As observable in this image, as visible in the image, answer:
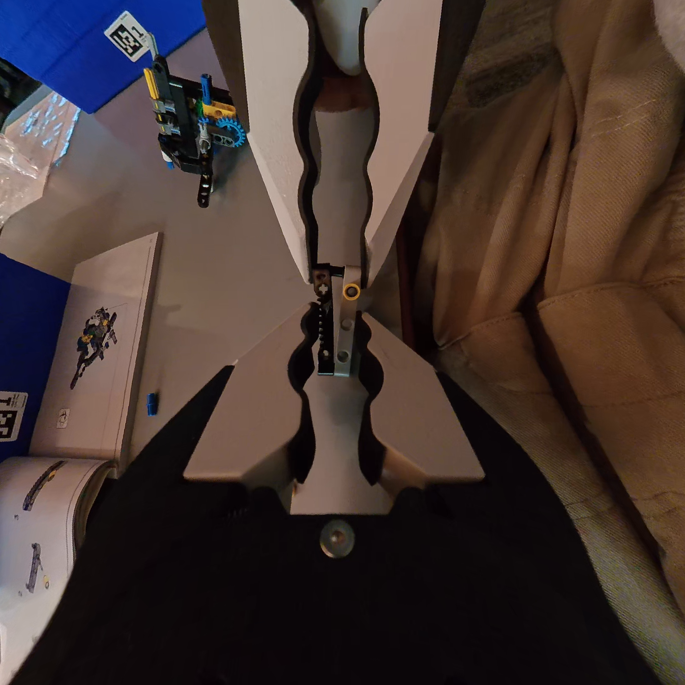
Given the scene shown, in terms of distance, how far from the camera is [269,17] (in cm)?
9.7

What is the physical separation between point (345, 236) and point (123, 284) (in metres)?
0.210

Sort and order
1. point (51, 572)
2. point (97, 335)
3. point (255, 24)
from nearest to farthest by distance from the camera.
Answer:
point (255, 24), point (51, 572), point (97, 335)

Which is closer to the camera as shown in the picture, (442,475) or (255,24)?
(442,475)

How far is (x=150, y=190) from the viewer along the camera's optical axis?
27.8cm

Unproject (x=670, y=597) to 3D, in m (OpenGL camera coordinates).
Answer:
(0.119, -0.092, -0.104)

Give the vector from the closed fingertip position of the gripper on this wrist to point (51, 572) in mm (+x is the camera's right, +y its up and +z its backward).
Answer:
(-183, -160, -29)

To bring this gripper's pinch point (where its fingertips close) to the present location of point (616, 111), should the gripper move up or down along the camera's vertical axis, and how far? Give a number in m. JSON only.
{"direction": "up", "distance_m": 0.080}

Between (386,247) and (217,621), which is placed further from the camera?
(386,247)

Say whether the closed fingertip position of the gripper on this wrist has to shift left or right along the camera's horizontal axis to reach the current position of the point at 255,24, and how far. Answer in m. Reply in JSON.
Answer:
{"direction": "left", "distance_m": 0.030}

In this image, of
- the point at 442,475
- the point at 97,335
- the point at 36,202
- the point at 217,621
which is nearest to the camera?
the point at 217,621

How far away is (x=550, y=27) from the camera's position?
16.1 cm

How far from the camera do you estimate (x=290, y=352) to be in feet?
0.335

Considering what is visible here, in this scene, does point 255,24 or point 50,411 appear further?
point 50,411

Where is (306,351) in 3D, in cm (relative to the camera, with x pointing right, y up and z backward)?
(-1.3, -0.3, -10.6)

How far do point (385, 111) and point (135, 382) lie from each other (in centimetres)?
23.5

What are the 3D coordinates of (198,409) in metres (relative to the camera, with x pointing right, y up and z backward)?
(-0.040, -0.019, -0.080)

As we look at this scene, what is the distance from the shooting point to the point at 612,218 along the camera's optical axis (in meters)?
0.108

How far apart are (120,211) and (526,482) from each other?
1.274ft

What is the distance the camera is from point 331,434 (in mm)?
148

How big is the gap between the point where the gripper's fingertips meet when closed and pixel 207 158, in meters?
0.170

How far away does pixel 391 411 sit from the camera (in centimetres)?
8.0

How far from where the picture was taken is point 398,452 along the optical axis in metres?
0.069

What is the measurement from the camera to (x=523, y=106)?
0.518ft

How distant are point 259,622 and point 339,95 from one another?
0.192 metres

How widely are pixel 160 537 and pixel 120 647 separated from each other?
0.052 ft

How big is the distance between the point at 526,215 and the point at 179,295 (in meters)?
0.235
